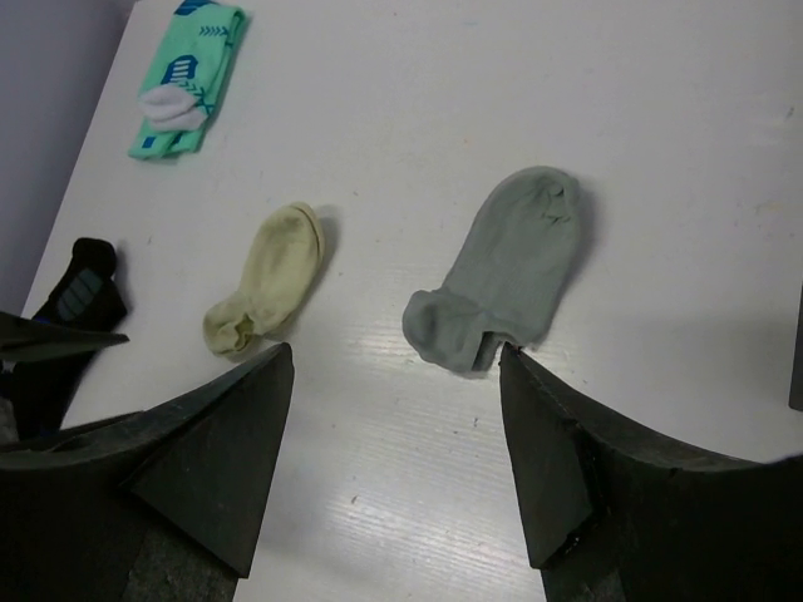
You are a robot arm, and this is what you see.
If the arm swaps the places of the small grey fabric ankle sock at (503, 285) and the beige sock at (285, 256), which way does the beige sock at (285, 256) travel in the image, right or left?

right

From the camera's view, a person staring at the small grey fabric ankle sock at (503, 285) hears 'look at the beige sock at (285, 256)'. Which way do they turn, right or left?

left

